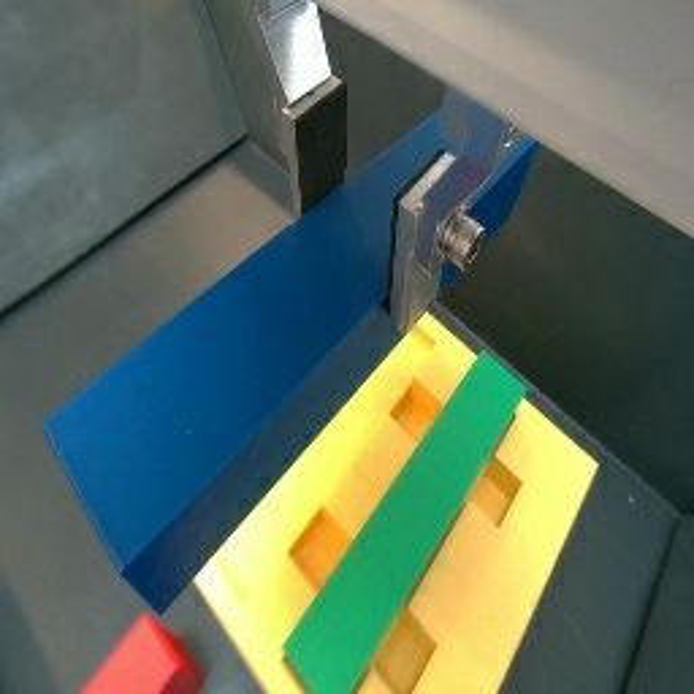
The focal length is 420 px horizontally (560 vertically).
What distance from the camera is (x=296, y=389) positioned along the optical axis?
0.122m

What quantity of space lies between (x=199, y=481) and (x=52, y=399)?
33.5 centimetres

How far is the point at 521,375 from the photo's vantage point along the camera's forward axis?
1.291ft

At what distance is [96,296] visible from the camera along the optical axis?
0.415 metres

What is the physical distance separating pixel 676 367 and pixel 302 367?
0.979 feet

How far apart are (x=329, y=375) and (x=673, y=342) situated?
277mm

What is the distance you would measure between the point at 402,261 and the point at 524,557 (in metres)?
0.211

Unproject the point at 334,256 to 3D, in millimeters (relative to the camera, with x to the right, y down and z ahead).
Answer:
(-2, -24, 149)

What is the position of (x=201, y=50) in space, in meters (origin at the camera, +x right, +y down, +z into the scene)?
(-0.161, -0.262, 0.493)

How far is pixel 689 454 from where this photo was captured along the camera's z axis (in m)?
0.314

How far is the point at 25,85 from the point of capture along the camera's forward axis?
405 mm

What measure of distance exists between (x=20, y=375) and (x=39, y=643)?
0.178 meters

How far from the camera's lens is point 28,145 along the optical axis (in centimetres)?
40.6

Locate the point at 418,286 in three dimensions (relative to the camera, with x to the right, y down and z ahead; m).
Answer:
(0.026, -0.015, 0.137)

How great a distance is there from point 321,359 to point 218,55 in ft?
1.582

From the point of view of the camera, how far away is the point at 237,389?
120 mm

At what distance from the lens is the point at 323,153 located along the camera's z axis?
0.504ft

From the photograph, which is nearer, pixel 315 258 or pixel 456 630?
pixel 315 258

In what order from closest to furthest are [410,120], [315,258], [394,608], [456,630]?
[315,258]
[394,608]
[456,630]
[410,120]

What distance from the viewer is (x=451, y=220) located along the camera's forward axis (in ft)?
0.403

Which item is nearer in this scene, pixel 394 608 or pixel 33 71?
pixel 394 608

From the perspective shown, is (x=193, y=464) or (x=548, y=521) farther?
(x=548, y=521)

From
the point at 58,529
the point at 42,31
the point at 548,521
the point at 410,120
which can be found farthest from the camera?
the point at 42,31
